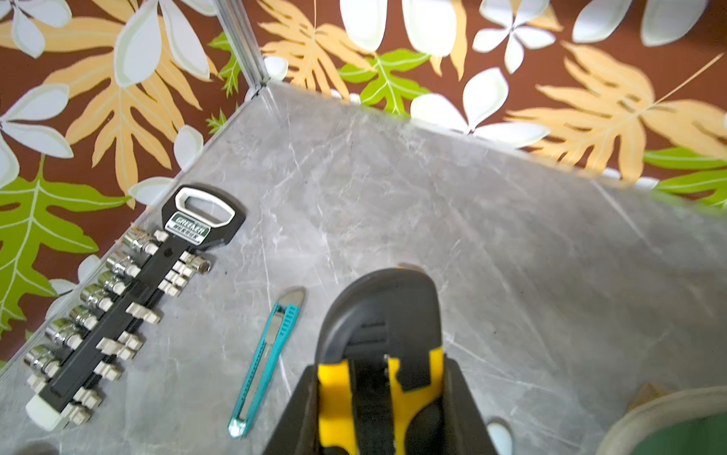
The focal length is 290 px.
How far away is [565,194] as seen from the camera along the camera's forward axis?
426mm

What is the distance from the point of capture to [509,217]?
41.7 cm

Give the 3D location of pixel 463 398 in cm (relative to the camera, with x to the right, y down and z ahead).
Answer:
(2.6, 4.1, 7.5)

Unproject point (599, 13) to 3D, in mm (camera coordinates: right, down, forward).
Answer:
(261, -221, 312)

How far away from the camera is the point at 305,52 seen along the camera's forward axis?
1.785ft

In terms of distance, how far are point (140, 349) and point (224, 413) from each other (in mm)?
146

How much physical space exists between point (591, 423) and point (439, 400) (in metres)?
0.341

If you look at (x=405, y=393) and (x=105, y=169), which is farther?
(x=105, y=169)

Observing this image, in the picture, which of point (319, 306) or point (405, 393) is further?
point (319, 306)

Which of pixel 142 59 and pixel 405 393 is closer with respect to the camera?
pixel 405 393

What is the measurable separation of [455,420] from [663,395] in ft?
1.285

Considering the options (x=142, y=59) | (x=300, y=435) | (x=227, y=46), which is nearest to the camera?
(x=300, y=435)

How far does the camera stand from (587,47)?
0.341 metres

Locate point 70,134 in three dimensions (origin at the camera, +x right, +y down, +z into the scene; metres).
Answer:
(-0.409, -0.121, 0.393)

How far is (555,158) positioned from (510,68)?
6.65 inches

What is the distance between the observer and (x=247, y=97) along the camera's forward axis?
64.9 centimetres

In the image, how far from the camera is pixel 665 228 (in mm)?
390

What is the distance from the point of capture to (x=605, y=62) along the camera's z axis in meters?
0.345

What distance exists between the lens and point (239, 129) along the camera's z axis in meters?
0.549

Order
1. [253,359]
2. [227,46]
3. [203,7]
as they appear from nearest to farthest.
1. [253,359]
2. [203,7]
3. [227,46]

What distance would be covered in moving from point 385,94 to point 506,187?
0.881ft

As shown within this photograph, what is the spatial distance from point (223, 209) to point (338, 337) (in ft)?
1.436

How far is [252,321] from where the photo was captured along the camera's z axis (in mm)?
381
